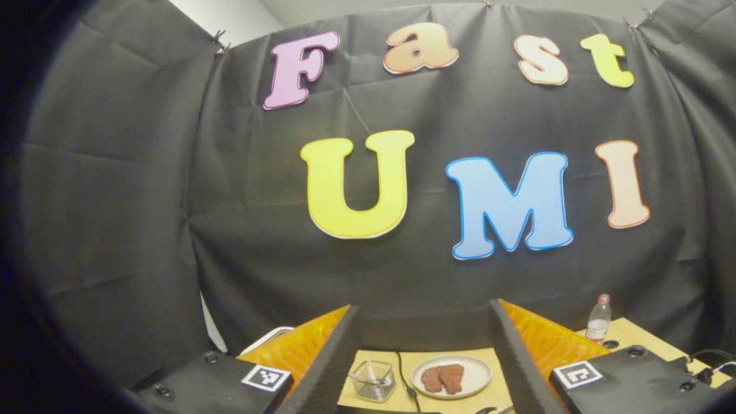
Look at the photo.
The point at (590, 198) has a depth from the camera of 26.3 inches.
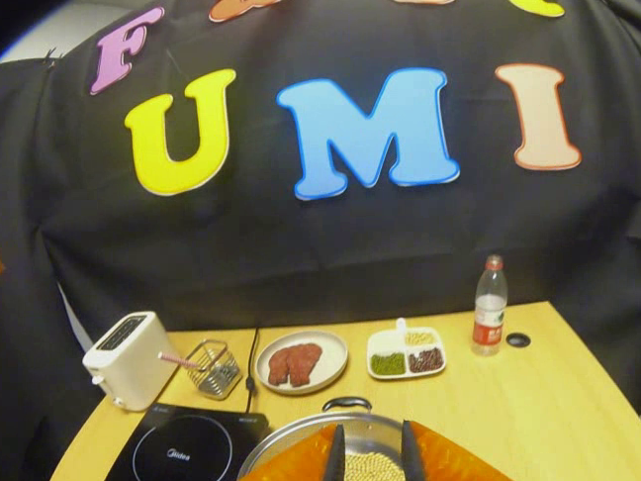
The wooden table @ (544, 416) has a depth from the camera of 13.4 inches.
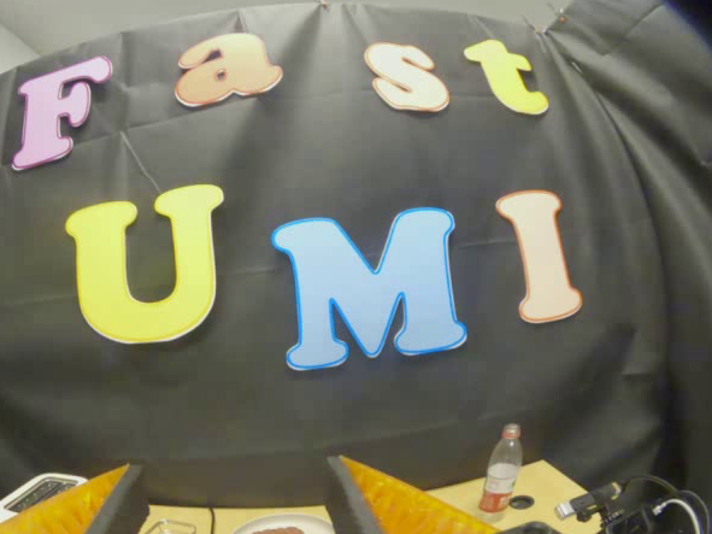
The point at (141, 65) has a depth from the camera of 31.9 inches.
